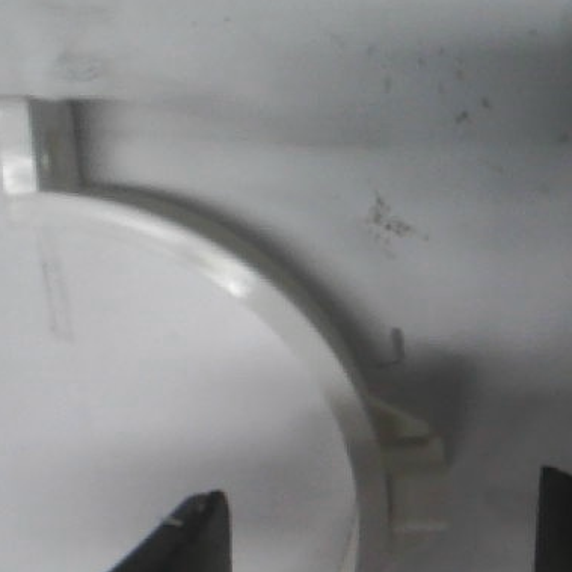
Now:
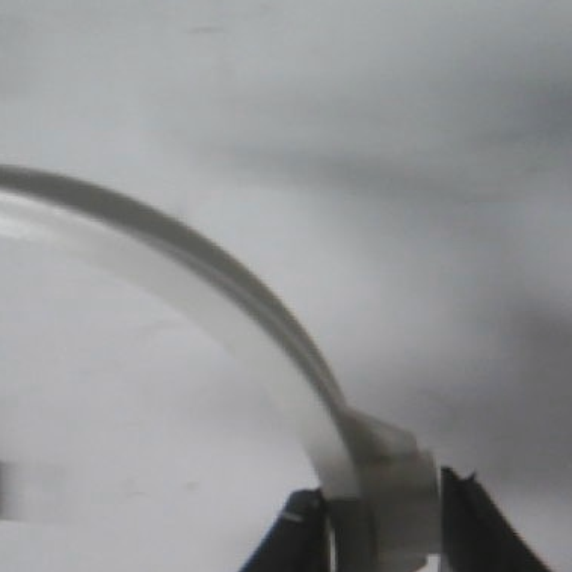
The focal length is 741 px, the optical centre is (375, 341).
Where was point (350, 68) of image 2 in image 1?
out of view
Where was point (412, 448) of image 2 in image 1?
moved
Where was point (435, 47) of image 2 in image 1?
out of view
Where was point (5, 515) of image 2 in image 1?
out of view
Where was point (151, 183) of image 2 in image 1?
out of view
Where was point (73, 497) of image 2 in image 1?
out of view
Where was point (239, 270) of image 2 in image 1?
moved
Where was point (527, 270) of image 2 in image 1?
out of view
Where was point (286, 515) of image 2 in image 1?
on the gripper
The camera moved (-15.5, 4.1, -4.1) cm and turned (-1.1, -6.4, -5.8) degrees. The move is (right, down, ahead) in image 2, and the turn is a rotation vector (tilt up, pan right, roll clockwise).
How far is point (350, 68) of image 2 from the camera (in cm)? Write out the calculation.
Same point in image 1: out of view, so can't triangulate
Depth by eye ≈ 20.0 cm
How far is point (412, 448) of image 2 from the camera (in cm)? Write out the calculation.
Same point in image 1: it moved, so can't triangulate
Depth by eye ≈ 11.5 cm
